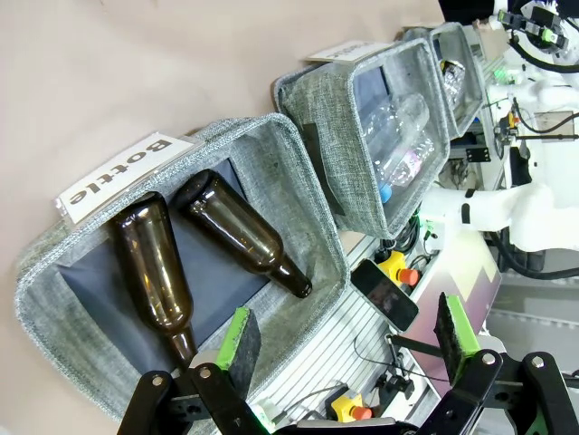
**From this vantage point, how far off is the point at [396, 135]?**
19.6 in

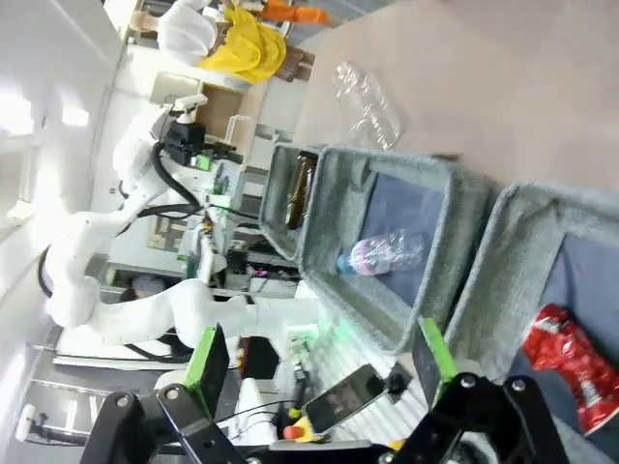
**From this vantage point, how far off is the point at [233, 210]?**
86.2 in

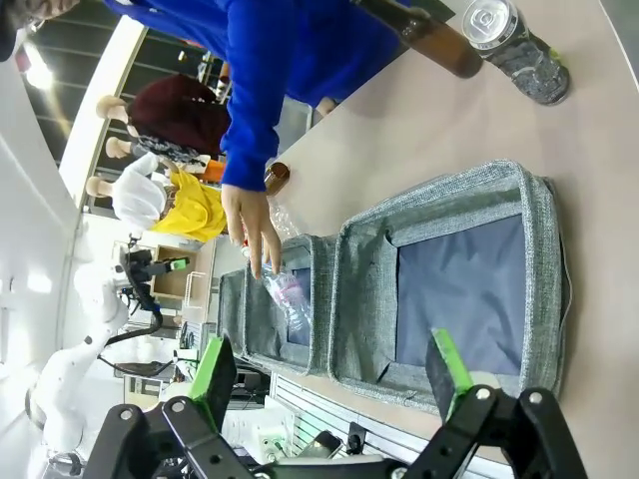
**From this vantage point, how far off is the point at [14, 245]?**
102.0 in

